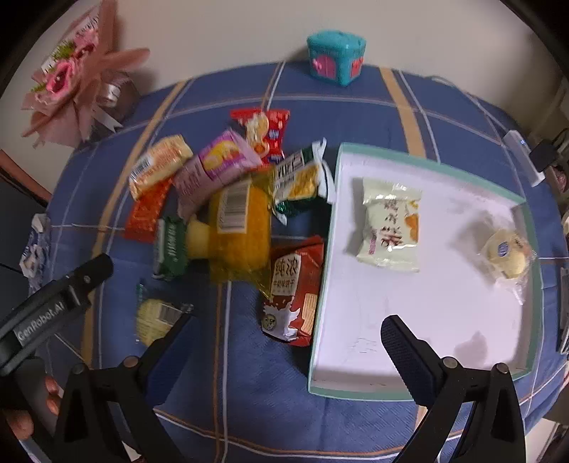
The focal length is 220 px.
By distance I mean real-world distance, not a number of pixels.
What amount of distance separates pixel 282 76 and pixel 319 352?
414 millimetres

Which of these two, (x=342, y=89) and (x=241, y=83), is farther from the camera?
(x=241, y=83)

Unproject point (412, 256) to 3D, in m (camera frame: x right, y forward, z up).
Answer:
(0.109, 0.170, -0.005)

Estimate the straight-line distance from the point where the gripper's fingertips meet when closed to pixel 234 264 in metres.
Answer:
0.060

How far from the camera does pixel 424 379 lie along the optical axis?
0.059m

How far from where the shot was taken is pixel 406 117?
24.1 cm

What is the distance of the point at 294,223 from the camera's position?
210 millimetres

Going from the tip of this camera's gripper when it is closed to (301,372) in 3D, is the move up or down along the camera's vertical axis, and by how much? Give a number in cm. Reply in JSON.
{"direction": "down", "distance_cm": 6.9}

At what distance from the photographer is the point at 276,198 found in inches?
7.58

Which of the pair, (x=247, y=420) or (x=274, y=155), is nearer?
(x=247, y=420)

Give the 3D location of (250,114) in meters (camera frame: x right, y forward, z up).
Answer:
(-0.041, 0.207, 0.150)

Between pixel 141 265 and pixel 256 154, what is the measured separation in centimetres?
18.2

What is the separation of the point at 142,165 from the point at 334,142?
0.233m

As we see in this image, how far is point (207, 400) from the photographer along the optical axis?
167 mm

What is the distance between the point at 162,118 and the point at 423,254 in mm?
455

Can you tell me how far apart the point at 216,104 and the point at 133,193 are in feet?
0.653

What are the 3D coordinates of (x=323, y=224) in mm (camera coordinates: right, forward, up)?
(34, 206, 24)

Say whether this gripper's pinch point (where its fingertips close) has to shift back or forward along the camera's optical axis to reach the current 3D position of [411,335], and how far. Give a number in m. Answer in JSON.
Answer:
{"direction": "back", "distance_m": 0.051}

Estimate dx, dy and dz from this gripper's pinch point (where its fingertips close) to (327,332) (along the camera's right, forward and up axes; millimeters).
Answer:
(33, 48, -34)

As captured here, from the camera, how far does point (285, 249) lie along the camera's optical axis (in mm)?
175

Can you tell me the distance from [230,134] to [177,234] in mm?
121

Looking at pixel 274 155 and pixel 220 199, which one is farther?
pixel 274 155

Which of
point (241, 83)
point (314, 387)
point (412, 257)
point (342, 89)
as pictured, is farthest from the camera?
point (241, 83)

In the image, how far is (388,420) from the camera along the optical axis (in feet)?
0.469

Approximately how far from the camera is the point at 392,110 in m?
0.247

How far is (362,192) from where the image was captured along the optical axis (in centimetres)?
21.0

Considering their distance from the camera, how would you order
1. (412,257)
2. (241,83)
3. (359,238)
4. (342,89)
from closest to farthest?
(412,257)
(359,238)
(342,89)
(241,83)
